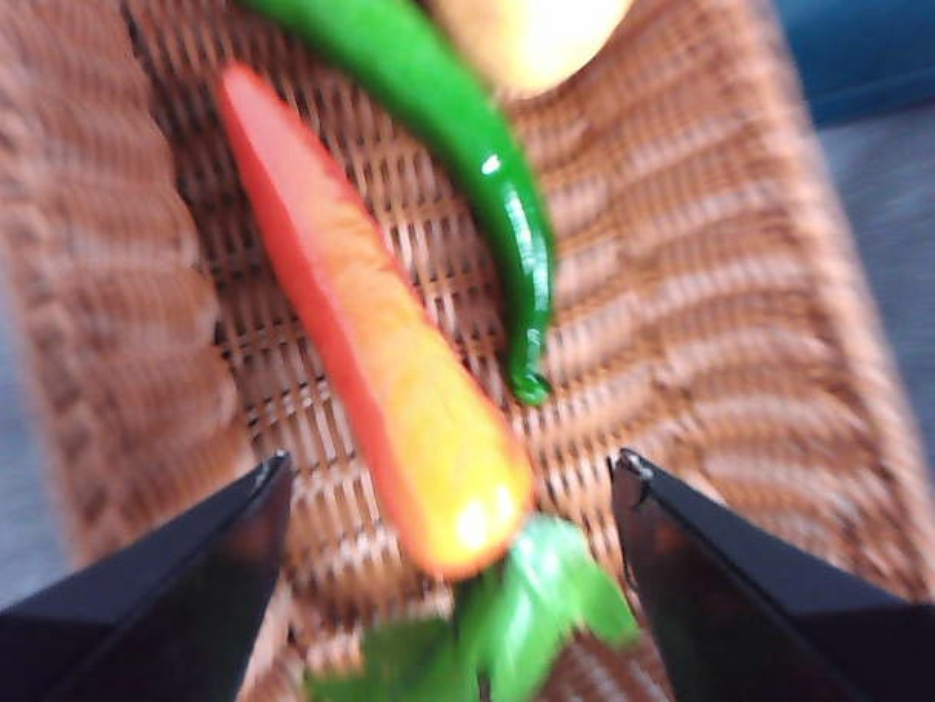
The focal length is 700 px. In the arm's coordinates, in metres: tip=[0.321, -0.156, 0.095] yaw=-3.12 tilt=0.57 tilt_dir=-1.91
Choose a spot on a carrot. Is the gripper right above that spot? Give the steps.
Carrot: at (368, 334)
Where the gripper would land: (422, 470)
Offset right in the picture ~ -0.012 m
Offset up in the picture ~ 0.034 m
Picture right, in the arm's axes = (cos(yaw), sin(yaw)) = (cos(-3.12), sin(-3.12)) = (-1.000, -0.022)
Picture up, in the arm's axes = (-sin(yaw), cos(yaw)) = (0.022, -1.000)
Move = offset right * picture right + offset up * picture up = -0.012 * (-1.000, -0.022) + 0.034 * (0.022, -1.000) = (0.013, -0.034) m
Target = tip + move = (0.321, -0.156) + (0.013, -0.034) = (0.334, -0.190) m
Length of the move = sqrt(0.013**2 + (-0.034)**2) = 0.036 m
Lined up (within 0.02 m)? 0.036 >= 0.02, so no
